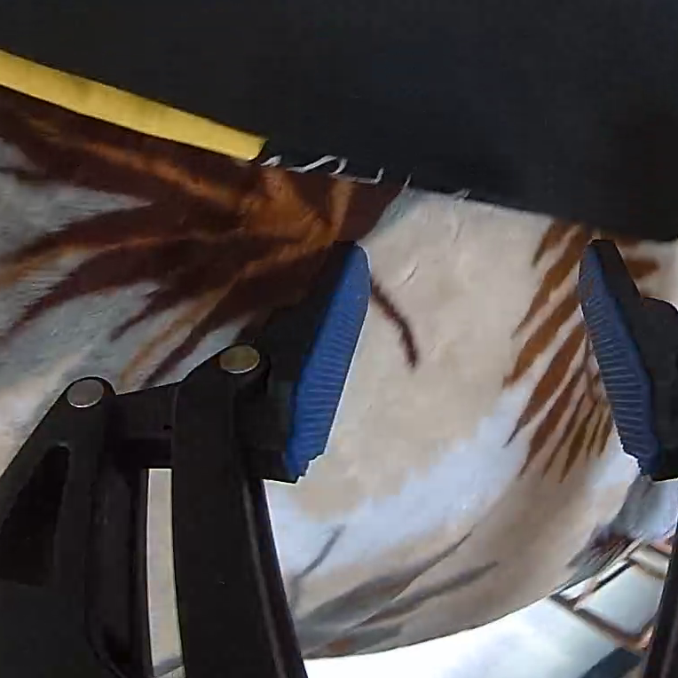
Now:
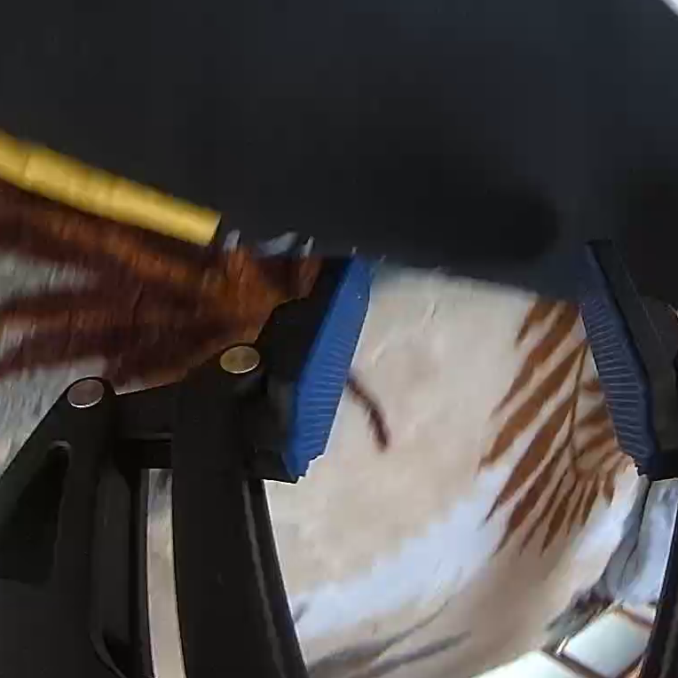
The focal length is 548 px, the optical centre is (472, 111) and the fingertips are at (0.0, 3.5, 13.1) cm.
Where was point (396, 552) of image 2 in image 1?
[425, 470]
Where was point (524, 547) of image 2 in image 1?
[546, 472]
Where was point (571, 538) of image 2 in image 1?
[590, 466]
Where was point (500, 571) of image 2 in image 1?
[524, 496]
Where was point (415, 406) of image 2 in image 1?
[443, 324]
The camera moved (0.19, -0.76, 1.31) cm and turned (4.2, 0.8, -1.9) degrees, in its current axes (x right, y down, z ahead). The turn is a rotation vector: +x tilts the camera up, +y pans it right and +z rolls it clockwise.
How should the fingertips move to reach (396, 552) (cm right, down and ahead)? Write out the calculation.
Same point in image 1: (425, 470)
Lens distortion: too large to triangulate
Depth ≈ 12.1 cm
Right of the camera ≈ -2.2 cm
Down from the camera ≈ 13.0 cm
From the fingertips = (right, down, depth) - fingertips = (-2.2, 13.0, 12.1) - (0.0, 3.5, 13.1) = (-2.2, 9.5, -1.0) cm
If I closed now, would that point be between the fingertips? no
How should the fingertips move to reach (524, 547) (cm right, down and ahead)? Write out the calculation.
Same point in image 1: (546, 472)
Lens distortion: too large to triangulate
Depth ≈ 16.2 cm
Right of the camera ≈ 2.0 cm
Down from the camera ≈ 16.9 cm
From the fingertips = (right, down, depth) - fingertips = (2.0, 16.9, 16.2) - (0.0, 3.5, 13.1) = (2.0, 13.4, 3.1) cm
If I closed now, would that point be between the fingertips? no
